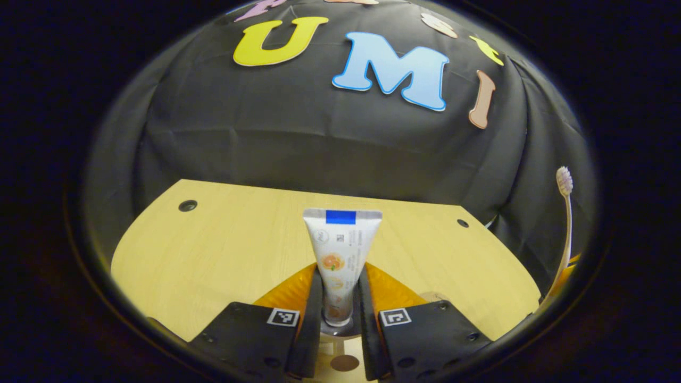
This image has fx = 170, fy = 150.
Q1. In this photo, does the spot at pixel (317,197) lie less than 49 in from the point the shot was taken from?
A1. Yes

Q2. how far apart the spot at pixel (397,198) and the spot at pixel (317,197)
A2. 12.5 in

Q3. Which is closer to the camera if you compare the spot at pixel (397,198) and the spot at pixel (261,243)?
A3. The spot at pixel (261,243)

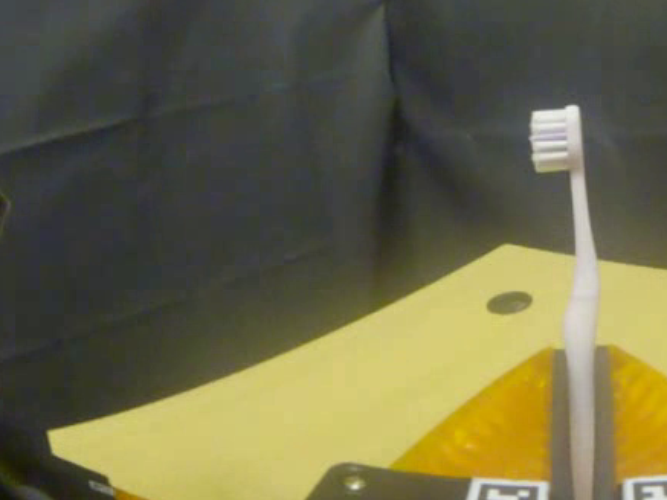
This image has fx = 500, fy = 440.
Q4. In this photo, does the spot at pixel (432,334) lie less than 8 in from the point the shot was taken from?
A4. No

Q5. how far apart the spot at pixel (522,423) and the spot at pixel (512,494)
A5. 1.3 in

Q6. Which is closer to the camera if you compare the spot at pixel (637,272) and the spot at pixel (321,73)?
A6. The spot at pixel (637,272)

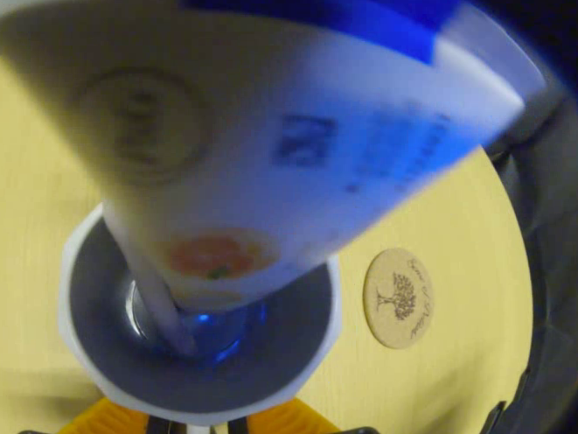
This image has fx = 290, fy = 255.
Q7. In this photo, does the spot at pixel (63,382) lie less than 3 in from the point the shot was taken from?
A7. No

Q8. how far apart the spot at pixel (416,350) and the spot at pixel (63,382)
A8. 11.9 in

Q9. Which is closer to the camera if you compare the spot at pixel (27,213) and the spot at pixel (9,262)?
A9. The spot at pixel (9,262)

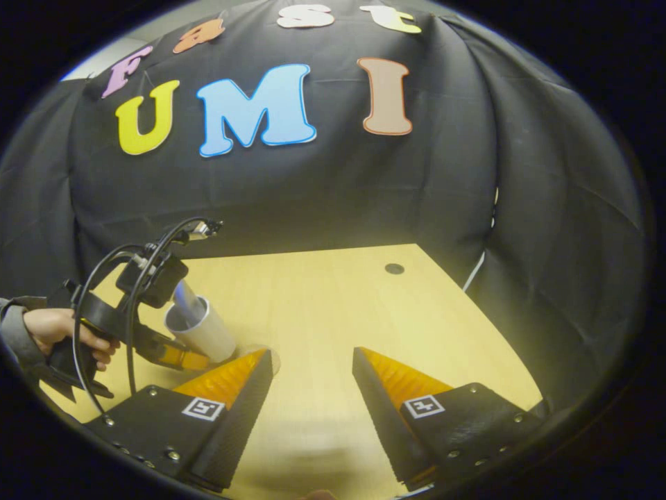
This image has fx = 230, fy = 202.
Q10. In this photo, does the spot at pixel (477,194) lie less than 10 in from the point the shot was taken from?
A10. No

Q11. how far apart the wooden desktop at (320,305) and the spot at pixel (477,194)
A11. 23.0 in

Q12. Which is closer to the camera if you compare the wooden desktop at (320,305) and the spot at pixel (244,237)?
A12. The wooden desktop at (320,305)

